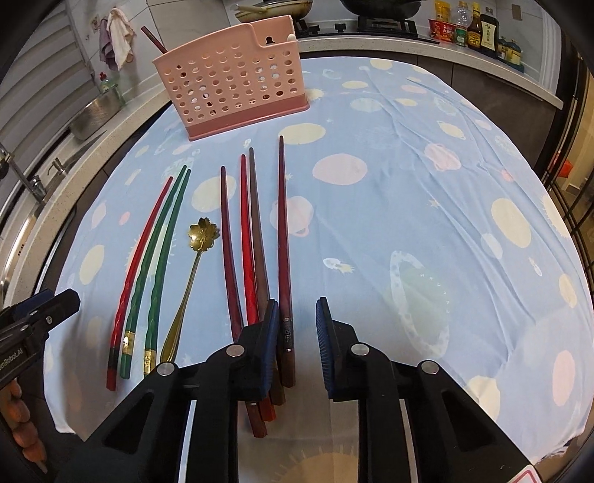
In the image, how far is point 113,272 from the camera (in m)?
0.18

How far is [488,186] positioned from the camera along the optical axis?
160mm

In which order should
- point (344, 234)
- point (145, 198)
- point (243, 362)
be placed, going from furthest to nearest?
point (145, 198)
point (344, 234)
point (243, 362)

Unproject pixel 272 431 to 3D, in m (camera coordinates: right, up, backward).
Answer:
(-0.014, -0.100, -0.097)

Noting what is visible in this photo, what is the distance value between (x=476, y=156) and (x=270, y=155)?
9.07 inches

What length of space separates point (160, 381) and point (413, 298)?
0.14 m

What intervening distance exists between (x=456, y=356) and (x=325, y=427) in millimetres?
85

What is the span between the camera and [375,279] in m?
0.14

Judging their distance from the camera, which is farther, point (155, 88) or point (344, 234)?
point (155, 88)

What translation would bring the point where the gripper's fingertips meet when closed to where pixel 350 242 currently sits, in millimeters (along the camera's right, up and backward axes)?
(34, 41, -24)

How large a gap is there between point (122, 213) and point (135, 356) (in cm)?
18.9

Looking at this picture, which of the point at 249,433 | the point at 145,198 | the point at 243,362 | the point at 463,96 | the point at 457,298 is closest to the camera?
the point at 243,362

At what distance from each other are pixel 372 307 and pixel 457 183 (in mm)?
143

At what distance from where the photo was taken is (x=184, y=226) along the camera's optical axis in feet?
0.62

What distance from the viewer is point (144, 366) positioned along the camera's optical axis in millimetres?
123

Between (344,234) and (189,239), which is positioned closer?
(344,234)

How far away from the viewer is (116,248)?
19.7cm

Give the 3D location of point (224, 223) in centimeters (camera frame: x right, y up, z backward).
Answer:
(-6.0, 2.2, -18.0)

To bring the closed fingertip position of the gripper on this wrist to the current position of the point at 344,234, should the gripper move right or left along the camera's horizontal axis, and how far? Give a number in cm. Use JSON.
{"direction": "right", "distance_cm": 3.1}

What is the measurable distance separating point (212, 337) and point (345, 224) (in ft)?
0.39

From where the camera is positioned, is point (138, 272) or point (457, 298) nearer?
point (457, 298)

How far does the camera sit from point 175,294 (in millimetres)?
155

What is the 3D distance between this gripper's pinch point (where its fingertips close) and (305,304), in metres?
0.008

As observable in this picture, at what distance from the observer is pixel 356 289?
135mm

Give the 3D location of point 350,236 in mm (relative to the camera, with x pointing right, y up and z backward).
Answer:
(36, 9, -156)

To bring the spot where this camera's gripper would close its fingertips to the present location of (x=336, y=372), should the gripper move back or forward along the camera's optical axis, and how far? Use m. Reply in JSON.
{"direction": "back", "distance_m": 0.060}

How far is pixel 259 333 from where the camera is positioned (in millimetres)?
90
